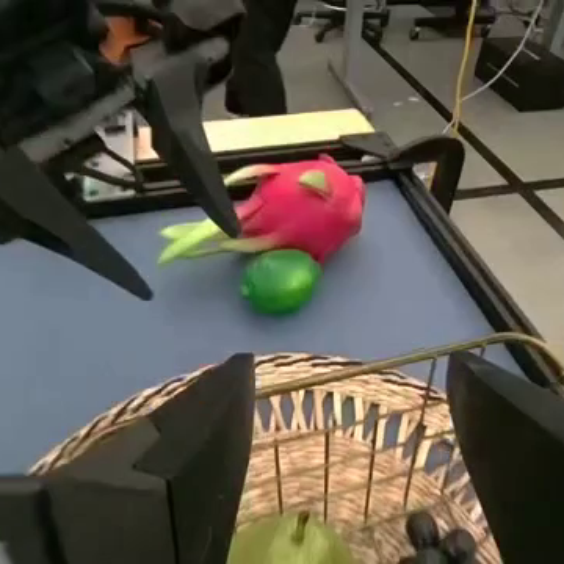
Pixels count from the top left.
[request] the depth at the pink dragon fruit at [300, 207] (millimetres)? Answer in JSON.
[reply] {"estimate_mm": 419}
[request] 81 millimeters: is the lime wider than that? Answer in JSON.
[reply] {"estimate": false}
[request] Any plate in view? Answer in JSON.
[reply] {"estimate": false}
